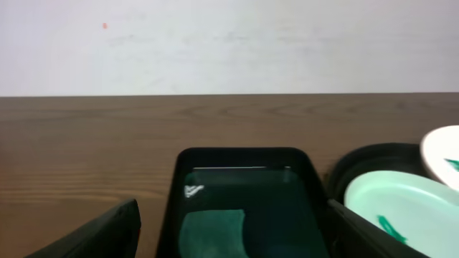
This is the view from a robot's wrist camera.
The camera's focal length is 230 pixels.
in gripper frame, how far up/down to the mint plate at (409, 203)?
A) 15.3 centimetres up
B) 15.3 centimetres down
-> B) 15.3 centimetres down
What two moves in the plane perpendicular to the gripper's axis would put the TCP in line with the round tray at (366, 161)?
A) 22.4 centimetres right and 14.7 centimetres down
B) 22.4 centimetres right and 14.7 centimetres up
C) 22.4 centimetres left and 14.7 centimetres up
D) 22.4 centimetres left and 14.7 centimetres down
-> A) 22.4 centimetres right and 14.7 centimetres down
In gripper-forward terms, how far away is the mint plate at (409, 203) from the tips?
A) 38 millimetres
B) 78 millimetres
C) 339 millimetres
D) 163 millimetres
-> D) 163 millimetres
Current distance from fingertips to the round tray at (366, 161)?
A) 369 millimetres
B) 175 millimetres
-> A) 369 millimetres
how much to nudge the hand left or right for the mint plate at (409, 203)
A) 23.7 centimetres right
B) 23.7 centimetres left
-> A) 23.7 centimetres right
